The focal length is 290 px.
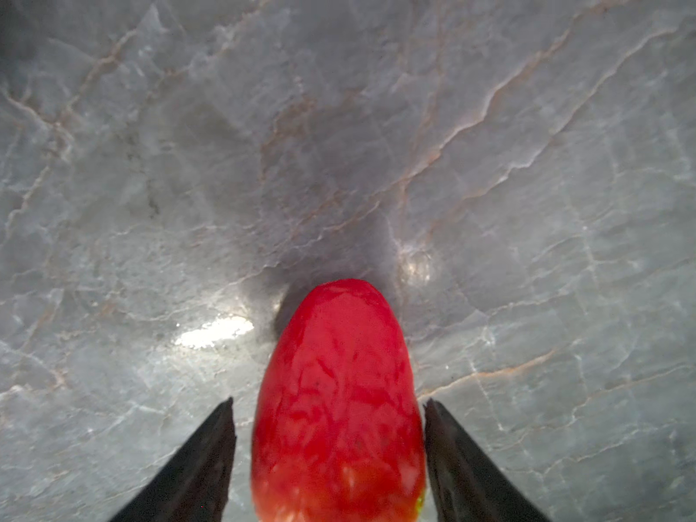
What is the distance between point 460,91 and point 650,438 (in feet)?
0.590

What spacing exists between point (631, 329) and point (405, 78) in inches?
5.11

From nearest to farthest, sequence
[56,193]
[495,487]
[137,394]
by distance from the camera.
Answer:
1. [495,487]
2. [56,193]
3. [137,394]

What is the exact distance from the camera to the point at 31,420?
11.6cm

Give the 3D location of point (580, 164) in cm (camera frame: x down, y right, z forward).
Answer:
(-2.9, 7.5, 9.9)

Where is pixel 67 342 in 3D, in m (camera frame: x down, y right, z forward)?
(0.029, -0.107, 0.104)

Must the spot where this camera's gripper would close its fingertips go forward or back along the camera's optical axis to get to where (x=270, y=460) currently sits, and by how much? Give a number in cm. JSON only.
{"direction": "back", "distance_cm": 1.9}

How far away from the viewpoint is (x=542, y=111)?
0.092m

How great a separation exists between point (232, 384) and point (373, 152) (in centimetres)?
10.0

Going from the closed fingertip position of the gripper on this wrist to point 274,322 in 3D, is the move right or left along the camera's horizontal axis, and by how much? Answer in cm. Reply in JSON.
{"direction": "left", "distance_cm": 2.0}

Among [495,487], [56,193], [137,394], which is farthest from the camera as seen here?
[137,394]

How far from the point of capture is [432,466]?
0.302 ft

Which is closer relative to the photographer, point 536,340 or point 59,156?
point 59,156

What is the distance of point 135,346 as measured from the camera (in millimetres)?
108

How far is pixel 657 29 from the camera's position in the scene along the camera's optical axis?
8.7 cm

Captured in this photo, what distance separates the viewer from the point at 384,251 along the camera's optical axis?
10.4cm

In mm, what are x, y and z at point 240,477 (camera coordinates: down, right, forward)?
(96, -51, 138)

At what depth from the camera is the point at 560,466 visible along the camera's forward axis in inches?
6.07

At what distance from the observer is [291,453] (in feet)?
0.244

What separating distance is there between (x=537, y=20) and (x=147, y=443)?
203mm

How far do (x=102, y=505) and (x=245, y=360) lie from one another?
111mm

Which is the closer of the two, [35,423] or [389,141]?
[389,141]

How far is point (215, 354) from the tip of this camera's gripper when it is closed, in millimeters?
49

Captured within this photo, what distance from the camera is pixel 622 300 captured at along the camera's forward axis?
0.396 feet

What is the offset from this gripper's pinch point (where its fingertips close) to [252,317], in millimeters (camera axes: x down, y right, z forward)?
(-28, -28, 12)

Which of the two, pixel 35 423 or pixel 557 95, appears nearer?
pixel 557 95

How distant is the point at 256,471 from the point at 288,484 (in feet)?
0.042
